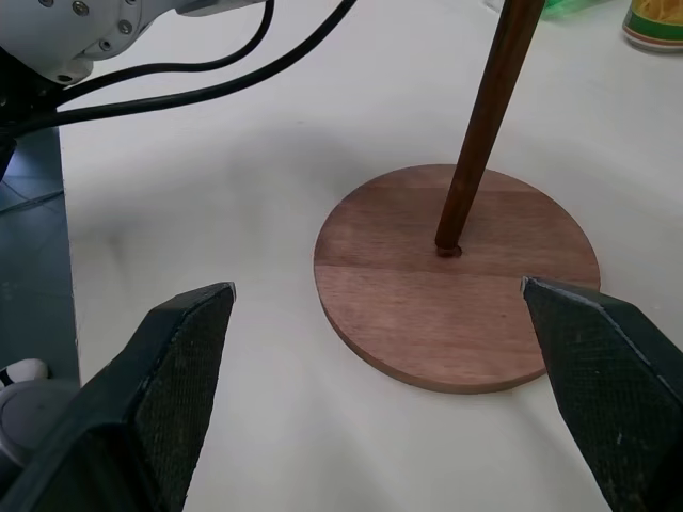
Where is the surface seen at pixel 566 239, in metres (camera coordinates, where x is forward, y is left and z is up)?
(0.224, -0.122, 0.008)

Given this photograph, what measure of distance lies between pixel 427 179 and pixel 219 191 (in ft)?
0.45

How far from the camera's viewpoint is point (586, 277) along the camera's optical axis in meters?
0.21

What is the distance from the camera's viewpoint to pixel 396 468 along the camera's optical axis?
0.17 m

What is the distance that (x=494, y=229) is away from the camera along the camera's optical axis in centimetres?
23.2

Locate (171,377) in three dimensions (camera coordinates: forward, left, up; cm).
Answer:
(6.6, 2.6, -1.9)

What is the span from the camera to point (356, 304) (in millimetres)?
208

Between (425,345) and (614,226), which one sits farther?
(614,226)

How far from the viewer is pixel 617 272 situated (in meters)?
0.22

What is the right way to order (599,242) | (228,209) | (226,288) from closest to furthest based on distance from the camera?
(226,288) < (599,242) < (228,209)

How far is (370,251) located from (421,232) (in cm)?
3.1

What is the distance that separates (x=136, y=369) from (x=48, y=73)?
7.79 inches

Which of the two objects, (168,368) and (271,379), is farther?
(271,379)

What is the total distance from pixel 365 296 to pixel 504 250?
0.255 ft

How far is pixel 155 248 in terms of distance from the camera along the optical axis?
258 mm

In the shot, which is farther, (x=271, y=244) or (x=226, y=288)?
(x=271, y=244)

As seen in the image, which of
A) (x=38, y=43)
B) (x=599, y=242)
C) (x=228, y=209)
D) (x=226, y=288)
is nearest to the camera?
(x=226, y=288)

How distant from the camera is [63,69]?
0.20m

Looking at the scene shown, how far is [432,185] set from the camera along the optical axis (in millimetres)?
258

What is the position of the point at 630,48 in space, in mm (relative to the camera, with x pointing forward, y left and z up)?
(370, -258, 182)

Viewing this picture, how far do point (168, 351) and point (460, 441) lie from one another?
0.484 ft

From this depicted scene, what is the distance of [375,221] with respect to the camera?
242 mm

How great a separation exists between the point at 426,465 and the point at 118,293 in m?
0.18
